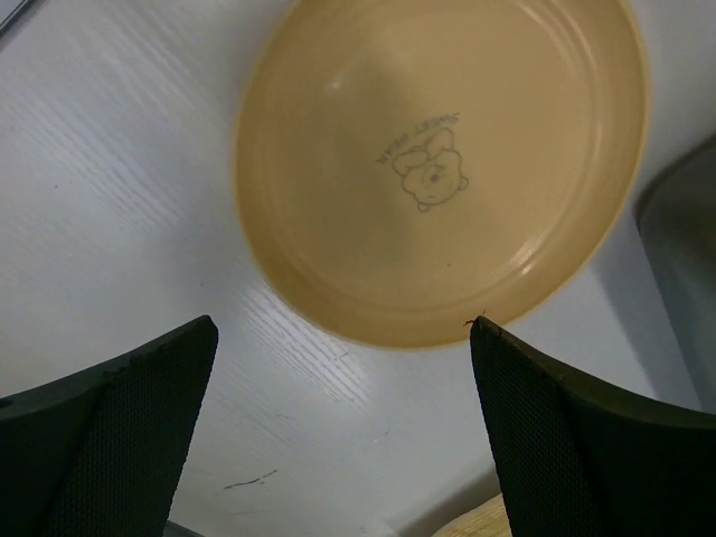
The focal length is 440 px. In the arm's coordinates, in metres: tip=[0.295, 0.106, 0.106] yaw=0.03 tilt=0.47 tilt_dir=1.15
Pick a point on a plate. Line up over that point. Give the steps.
Plate: pixel (439, 153)
Spot straight below the gripper: (310, 230)
Gap right in the image ≈ 0.066 m
Gap up in the image ≈ 0.037 m
Image right, in the arm's axes = (cos(yaw), sin(yaw)) = (cos(0.03), sin(0.03)) = (1.000, 0.030)
Image up, in the arm's axes = (-sin(yaw), cos(yaw)) = (-0.030, 1.000)
Move = gap right * image right + gap up * image up = 0.066 * (1.000, 0.030) + 0.037 * (-0.030, 1.000) = (0.065, 0.039) m
Target = tip + move = (0.295, 0.106) + (0.065, 0.039) = (0.360, 0.145) m
Distance to move = sqrt(0.065^2 + 0.039^2) = 0.076 m
Lined up before moving (within 0.02 m)? 0.076 >= 0.02, so no
